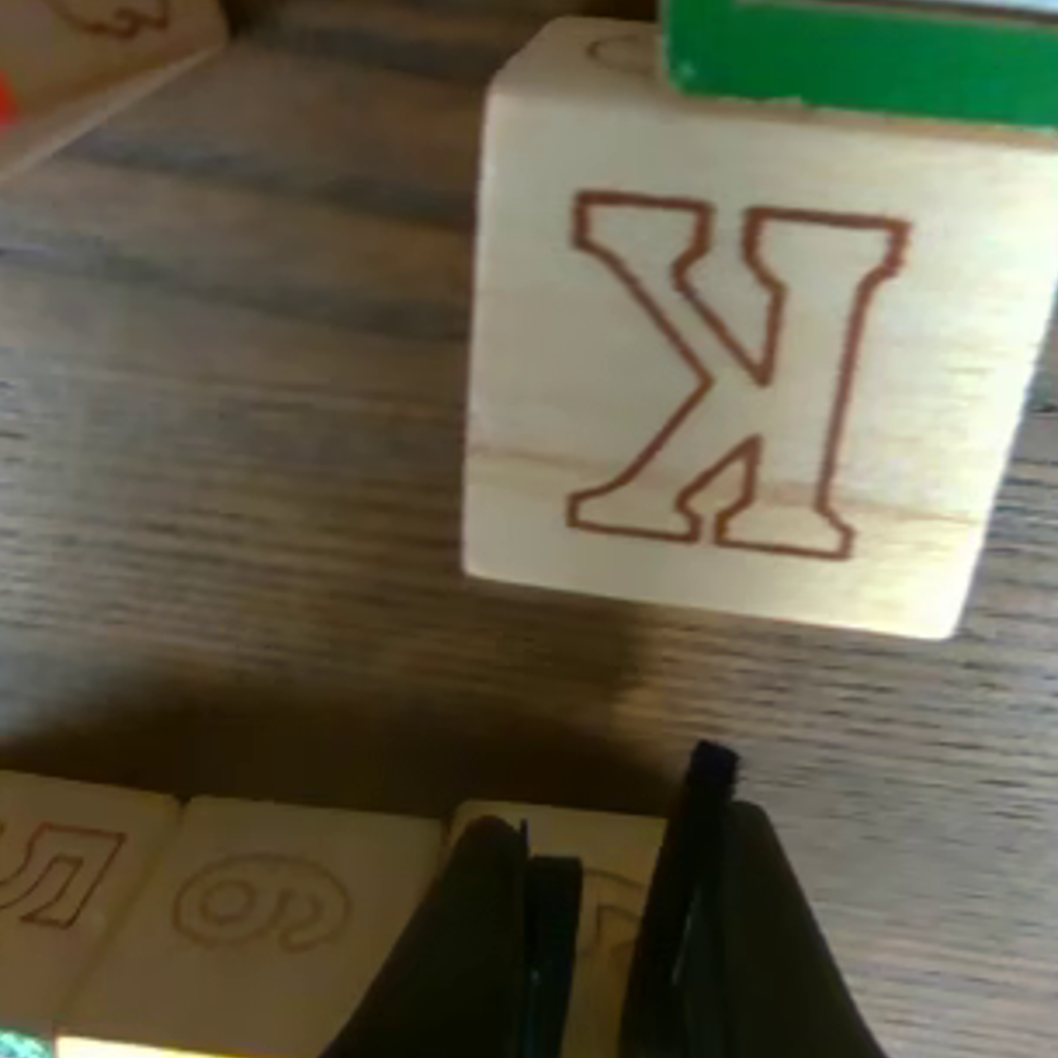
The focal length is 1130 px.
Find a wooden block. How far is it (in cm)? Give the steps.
Position in the image: (771, 268)
Edge pixels: (475, 286), (1030, 379)
Apparent size = √((1030 - 475)² + (379 - 286)²) = 563 px
Physical size ≈ 3.1 cm
Distance = focal length × physical size / apparent size = 1130 × 3.1 / 563 = 6.2 cm
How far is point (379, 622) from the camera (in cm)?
11.4
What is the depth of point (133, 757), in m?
0.128
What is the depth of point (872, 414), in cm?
6.3
